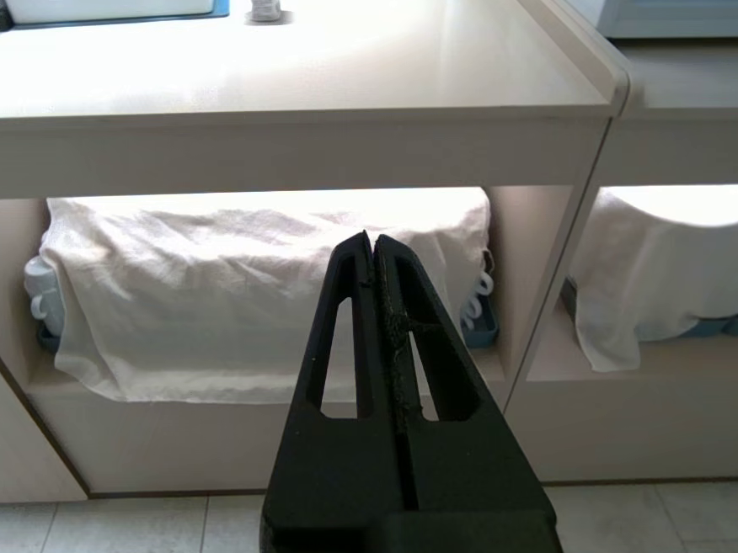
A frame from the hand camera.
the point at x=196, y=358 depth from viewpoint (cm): 89.8
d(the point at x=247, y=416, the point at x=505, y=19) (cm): 73.2
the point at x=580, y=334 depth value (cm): 98.4
